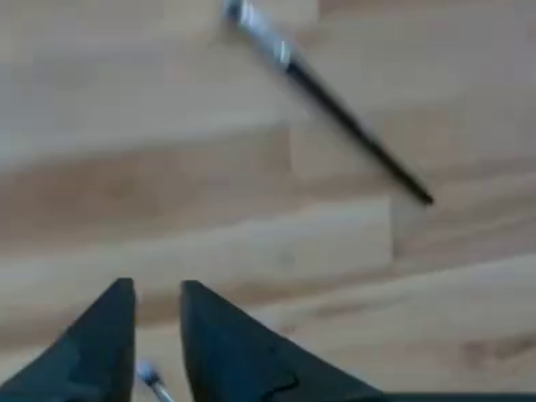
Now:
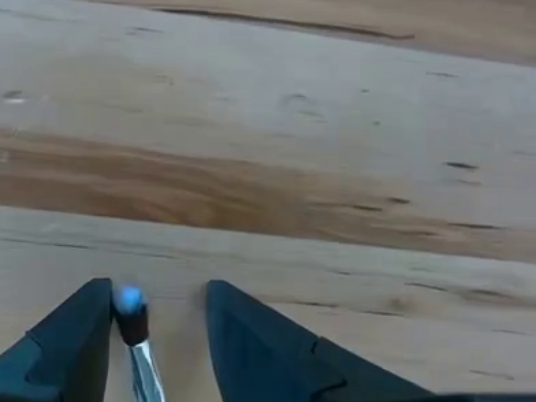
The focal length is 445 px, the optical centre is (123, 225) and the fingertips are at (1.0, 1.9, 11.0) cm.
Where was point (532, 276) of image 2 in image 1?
[348, 296]
